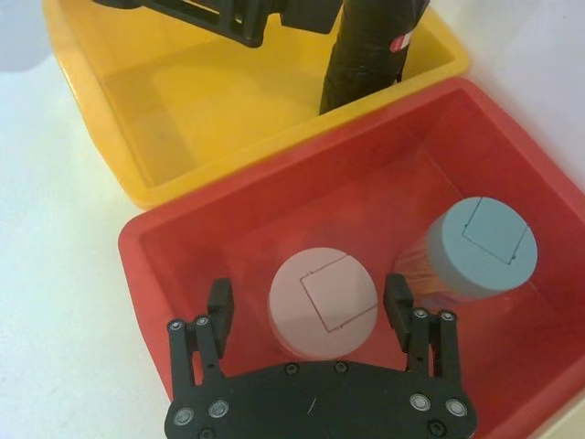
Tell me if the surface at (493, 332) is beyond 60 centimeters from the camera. no
